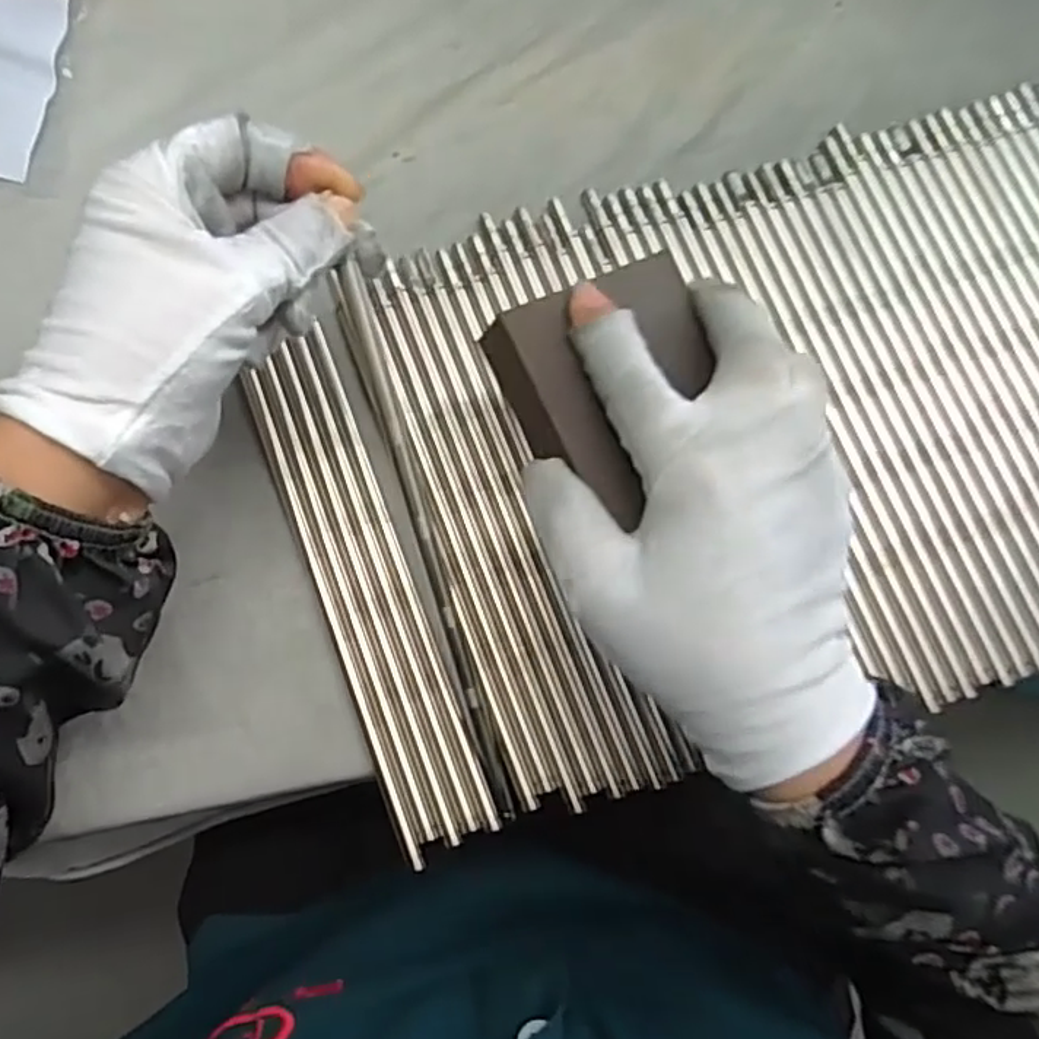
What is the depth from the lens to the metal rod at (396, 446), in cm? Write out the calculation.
Edge pixels: (360, 266), (504, 820)
Actual span across the view ≈ 23.2 cm
Apparent span = √((504 - 360)² + (820 - 266)²) = 572 px
Focal length ≈ 840 px
Depth = focal length × actual span / apparent span = 840 × 23.2 / 572 = 34.1 cm
